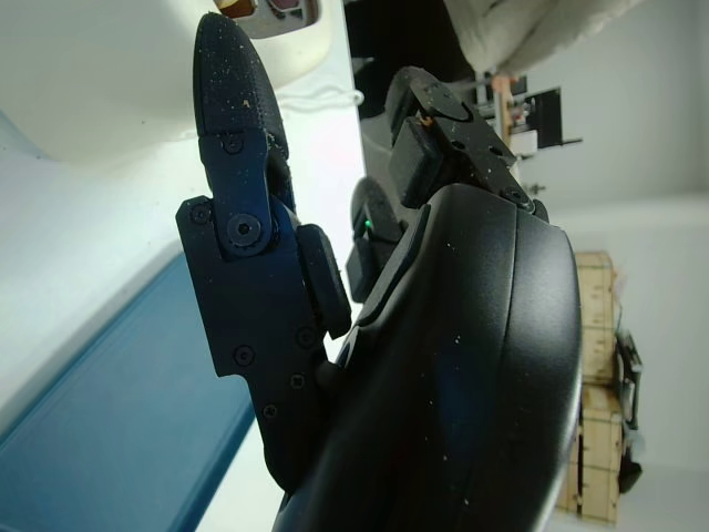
Estimate depth: point (680,391). Measure in m. -> Looks like 2.863 m.
How much distance separates the camera from point (42,361), in m? -> The camera is 0.202 m from point (42,361).
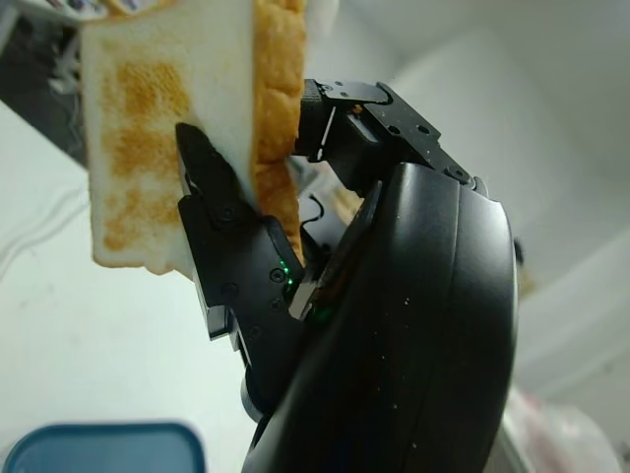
Estimate depth: point (190,354). Measure in m. -> Looks like 0.409 m.
How much distance separates the camera from point (358,37), in m? -> The camera is 3.493 m from point (358,37).
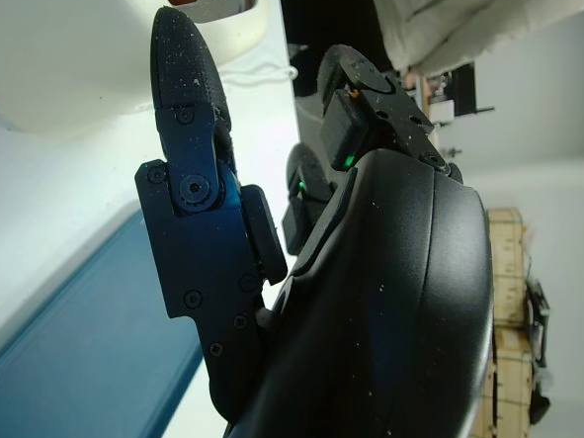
Estimate depth: point (542,66). Measure in m. -> Looks like 3.035 m.
How much distance separates the camera from point (50,434), in m? -> The camera is 0.215 m from point (50,434).
